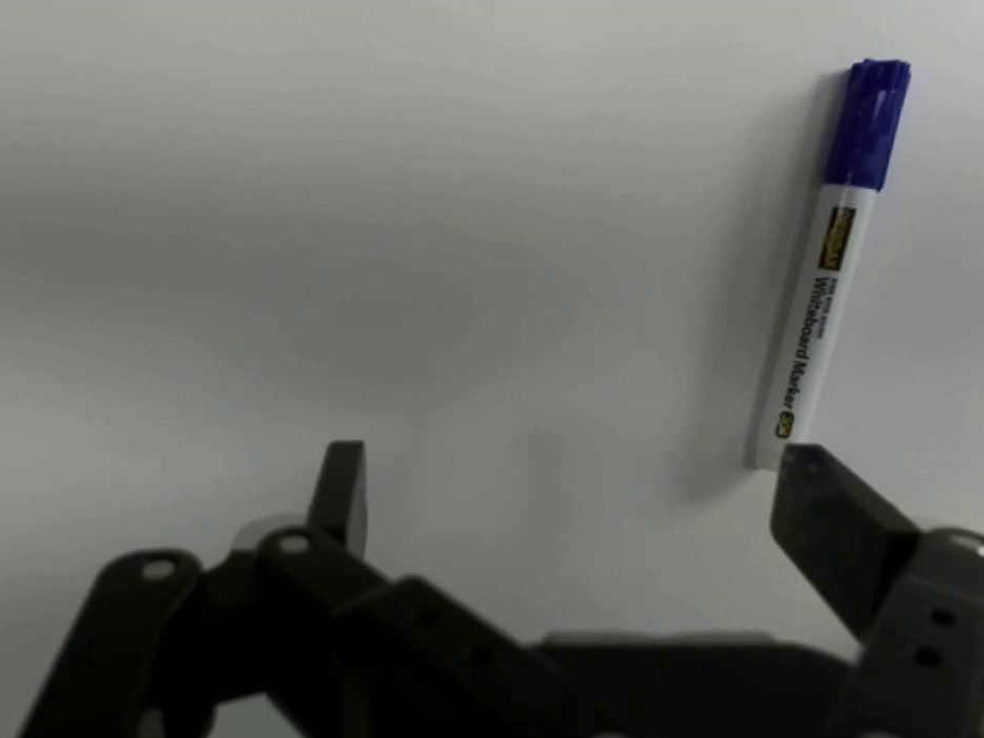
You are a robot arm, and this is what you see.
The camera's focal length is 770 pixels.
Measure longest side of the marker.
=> 13.0 cm
